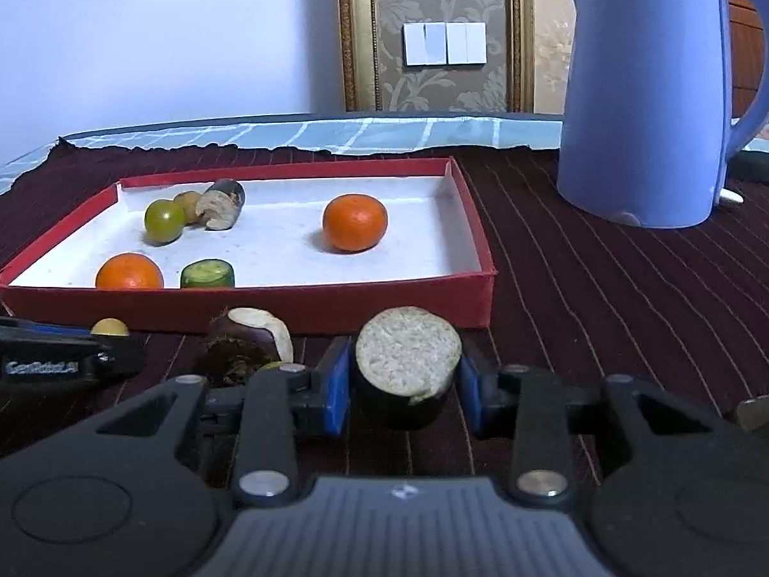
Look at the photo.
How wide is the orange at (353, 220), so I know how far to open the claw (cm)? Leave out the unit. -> 4.2
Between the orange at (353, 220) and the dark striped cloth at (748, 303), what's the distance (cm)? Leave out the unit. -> 25.6
